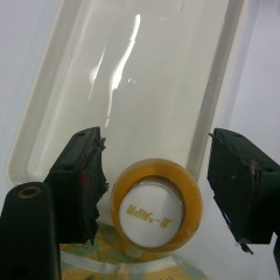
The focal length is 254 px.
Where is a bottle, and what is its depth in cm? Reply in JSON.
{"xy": [156, 206], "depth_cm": 12.7}
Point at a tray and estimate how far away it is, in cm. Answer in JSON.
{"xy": [60, 99], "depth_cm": 31.4}
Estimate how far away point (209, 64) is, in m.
0.289
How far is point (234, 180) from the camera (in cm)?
8.4
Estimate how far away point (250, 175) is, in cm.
7.5
